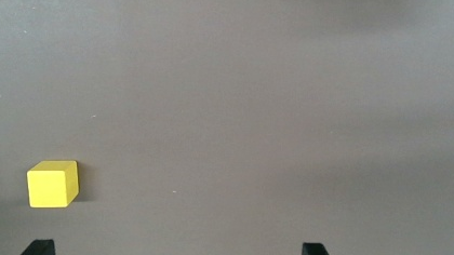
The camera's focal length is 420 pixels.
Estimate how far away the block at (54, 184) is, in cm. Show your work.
Real size ≈ 6.4 cm
Edges: (28, 184), (78, 184)
Apparent size = 78 − 28 = 50 px
Distance from the camera = focal length × real size / apparent size = 420 × 6.4 / 50 = 53.8 cm
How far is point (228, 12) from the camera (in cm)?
54.9
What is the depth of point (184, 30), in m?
0.553
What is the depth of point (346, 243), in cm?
59.2
